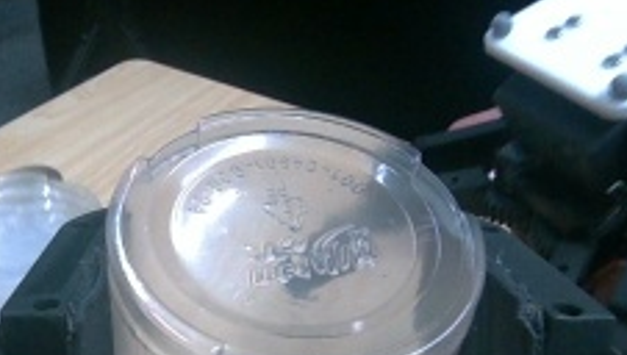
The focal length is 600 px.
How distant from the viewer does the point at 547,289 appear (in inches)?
3.23

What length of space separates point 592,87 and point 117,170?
1.300ft

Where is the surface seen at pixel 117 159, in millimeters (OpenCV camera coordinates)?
(-171, -16, 509)

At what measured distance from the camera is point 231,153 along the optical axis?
0.315ft

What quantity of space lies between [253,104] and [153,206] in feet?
1.81

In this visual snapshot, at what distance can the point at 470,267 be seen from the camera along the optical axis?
0.09 metres

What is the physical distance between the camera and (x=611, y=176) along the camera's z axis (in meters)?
0.20

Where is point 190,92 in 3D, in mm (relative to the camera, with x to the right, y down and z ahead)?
(-132, -89, 635)

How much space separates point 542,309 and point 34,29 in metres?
2.37

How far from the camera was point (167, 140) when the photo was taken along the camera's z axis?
1.793ft

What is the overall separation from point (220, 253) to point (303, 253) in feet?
0.04

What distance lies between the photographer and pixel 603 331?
2.98 inches

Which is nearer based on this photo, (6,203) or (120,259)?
(120,259)

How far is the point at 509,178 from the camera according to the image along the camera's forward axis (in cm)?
23.3

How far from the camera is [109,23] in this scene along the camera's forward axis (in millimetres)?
1487

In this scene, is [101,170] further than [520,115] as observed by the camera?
Yes

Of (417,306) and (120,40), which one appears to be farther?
(120,40)

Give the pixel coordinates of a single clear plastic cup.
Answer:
(287, 320)
